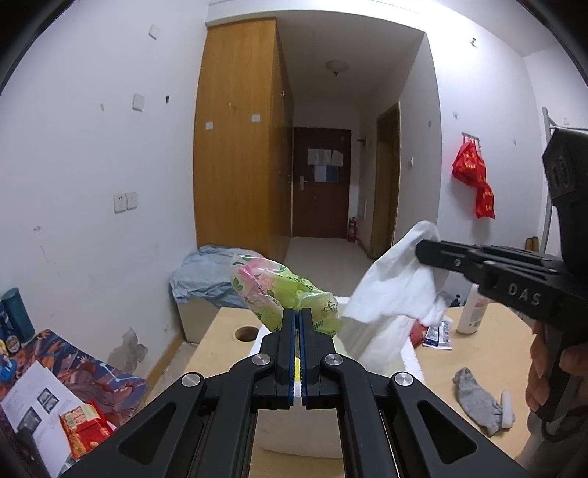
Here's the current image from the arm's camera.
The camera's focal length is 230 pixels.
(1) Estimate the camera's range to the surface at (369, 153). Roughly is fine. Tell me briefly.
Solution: About 3.1 m from the camera.
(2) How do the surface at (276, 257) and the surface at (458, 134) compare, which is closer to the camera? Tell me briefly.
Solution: The surface at (458, 134).
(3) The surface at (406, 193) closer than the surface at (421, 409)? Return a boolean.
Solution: False
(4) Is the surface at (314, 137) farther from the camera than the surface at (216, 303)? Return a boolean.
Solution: True
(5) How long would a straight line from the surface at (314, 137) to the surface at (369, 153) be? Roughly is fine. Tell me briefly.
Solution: Around 1.1 m, point to point.
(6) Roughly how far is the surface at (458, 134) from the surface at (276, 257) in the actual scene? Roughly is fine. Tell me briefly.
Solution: Close to 2.0 m.
